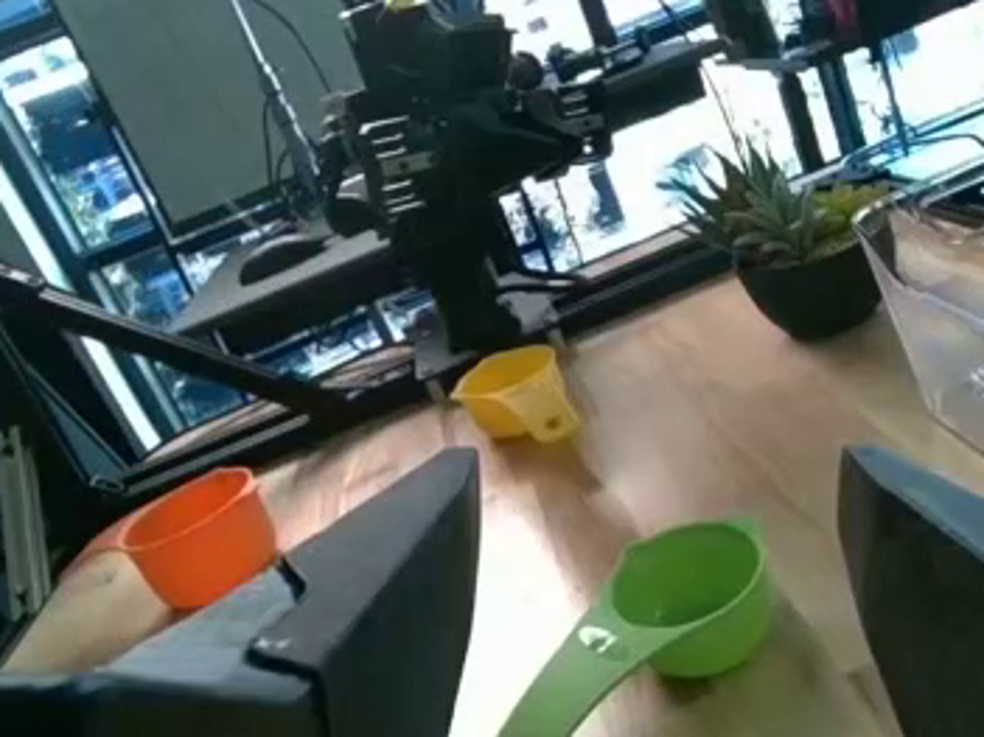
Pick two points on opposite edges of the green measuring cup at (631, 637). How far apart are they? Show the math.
True size ≈ 11.5 cm
Edge pixels: (510, 711), (764, 557)
Apparent size = √((764 − 510)² + (711 − 557)²) = 297 px
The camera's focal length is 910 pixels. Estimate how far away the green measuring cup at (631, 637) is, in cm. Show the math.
Depth = focal length × true size ÷ apparent size = 910 × 11.5 ÷ 297 = 35.2 cm
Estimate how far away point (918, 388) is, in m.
0.50
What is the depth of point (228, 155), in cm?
307.8
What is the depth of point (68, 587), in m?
0.66
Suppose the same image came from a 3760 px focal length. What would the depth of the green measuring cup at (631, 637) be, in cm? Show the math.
Depth = focal length × true size ÷ apparent size = 3760 × 11.5 ÷ 297 = 145.6 cm
